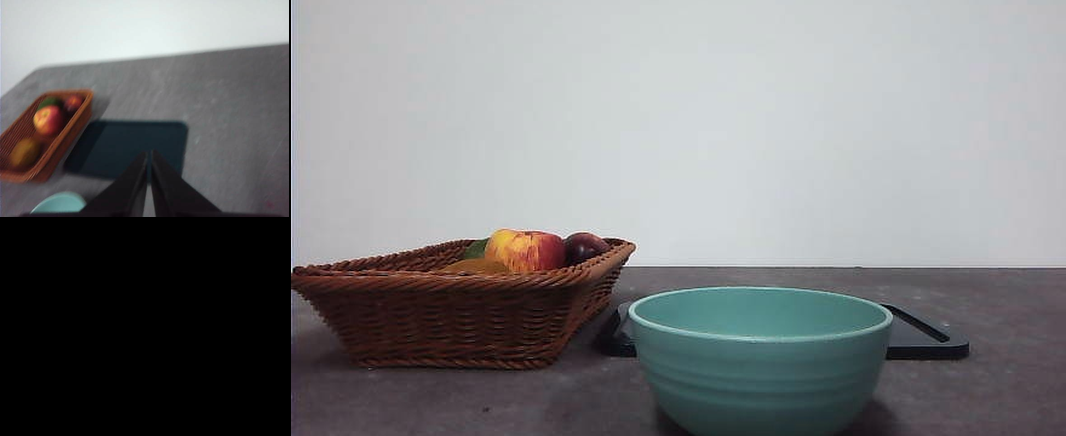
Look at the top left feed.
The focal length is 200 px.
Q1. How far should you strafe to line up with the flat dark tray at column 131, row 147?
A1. That's 39 millimeters left.

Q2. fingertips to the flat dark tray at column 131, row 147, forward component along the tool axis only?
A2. Around 295 millimeters to go.

